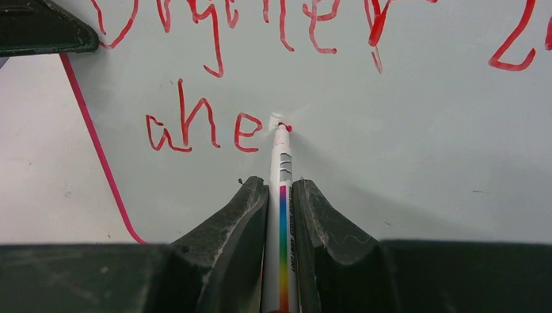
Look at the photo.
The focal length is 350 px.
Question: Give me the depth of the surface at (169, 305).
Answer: approximately 3.5 centimetres

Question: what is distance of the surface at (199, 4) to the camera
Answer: approximately 18.0 centimetres

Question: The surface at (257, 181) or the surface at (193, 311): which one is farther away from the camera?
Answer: the surface at (257, 181)

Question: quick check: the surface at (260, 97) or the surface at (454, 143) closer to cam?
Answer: the surface at (454, 143)

